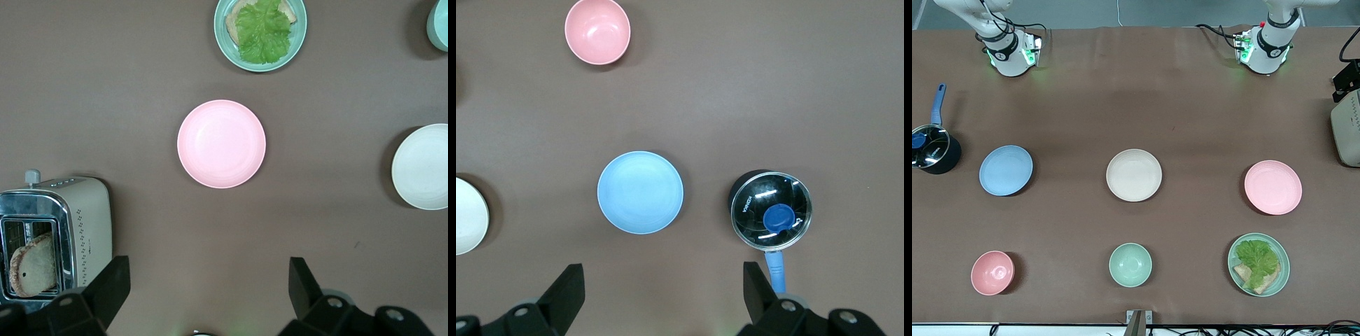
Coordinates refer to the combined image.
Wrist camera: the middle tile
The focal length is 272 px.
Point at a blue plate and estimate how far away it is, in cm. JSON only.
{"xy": [641, 192], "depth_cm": 65.0}
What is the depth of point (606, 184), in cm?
63.0
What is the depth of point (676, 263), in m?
0.674
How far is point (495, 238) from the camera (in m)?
0.673
